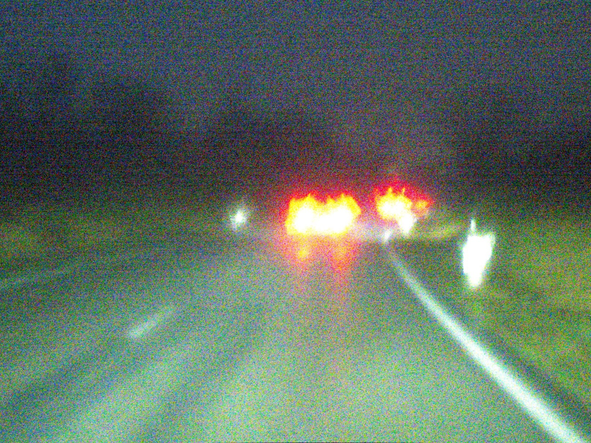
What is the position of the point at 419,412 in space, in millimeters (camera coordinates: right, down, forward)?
(909, 1395, 9290)

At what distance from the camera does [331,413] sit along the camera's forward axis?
30.0 feet

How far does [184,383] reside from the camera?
34.7 feet

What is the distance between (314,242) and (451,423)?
117 ft

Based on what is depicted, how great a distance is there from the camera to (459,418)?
9.16 metres

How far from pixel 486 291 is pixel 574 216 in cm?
1281

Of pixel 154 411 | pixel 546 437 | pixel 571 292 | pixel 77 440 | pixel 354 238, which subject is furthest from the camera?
pixel 354 238

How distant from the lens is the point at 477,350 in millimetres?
13287

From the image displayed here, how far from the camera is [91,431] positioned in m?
8.18

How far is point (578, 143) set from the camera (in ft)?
101

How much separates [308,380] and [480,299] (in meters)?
8.96

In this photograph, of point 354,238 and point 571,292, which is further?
point 354,238

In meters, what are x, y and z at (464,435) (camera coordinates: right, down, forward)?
(1.11, 1.40, 8.33)

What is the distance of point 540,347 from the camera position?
1353cm

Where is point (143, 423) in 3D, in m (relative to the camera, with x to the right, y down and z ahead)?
(-1.02, 1.35, 8.52)

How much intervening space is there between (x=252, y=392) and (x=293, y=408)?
90 centimetres

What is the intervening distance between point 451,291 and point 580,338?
301 inches

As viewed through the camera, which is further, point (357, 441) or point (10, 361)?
point (10, 361)

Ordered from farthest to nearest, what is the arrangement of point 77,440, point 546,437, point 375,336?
point 375,336 → point 546,437 → point 77,440

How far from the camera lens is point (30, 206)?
43.3 meters

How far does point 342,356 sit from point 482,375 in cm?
158

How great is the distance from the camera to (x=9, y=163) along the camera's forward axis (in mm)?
44217
